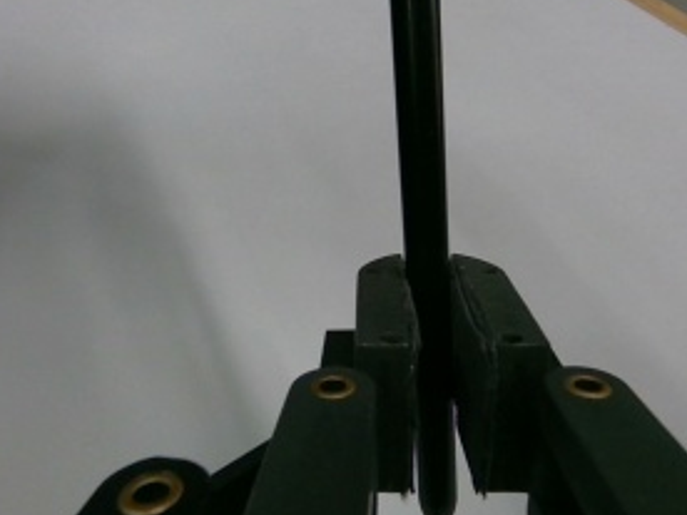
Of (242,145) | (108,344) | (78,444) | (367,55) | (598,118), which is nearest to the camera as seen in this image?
(78,444)

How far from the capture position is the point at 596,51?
1.250 ft

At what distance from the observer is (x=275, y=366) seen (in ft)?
0.618

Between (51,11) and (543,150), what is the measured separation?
30.9 centimetres

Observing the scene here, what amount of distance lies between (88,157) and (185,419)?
0.473 feet

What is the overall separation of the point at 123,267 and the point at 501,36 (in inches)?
12.11

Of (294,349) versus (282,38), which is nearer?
(294,349)

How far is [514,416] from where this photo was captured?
0.233 ft

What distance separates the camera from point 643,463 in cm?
5.2

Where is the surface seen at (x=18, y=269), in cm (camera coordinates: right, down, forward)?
(-12.1, 0.5, 21.0)

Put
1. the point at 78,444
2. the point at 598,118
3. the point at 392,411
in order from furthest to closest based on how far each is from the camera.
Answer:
1. the point at 598,118
2. the point at 78,444
3. the point at 392,411

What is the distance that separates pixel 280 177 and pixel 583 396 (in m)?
0.210

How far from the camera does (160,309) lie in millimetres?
201

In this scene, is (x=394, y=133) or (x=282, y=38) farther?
(x=282, y=38)

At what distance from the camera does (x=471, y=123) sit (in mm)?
303

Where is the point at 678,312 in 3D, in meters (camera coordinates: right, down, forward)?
(0.141, 0.023, 0.218)

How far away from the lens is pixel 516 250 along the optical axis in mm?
236

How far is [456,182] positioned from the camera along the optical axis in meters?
0.265

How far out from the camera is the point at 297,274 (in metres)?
0.218

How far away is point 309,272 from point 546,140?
16.6cm

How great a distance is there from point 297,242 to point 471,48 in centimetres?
22.0

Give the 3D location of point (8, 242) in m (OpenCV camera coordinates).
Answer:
(-0.130, -0.006, 0.219)
